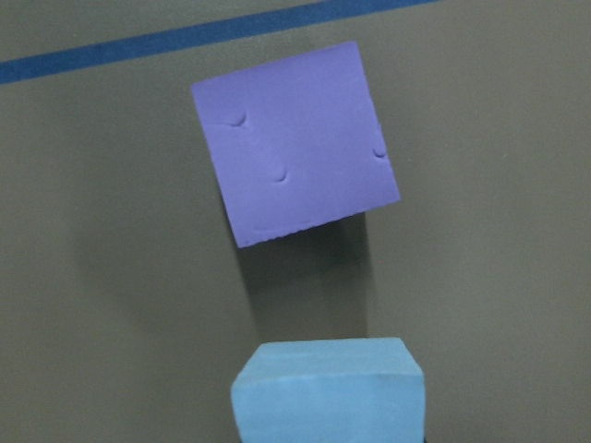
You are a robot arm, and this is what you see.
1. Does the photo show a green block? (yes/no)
no
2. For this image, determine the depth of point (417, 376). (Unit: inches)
4.8 inches
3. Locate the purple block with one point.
(295, 143)
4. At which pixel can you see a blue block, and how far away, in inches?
(329, 389), 4.8 inches
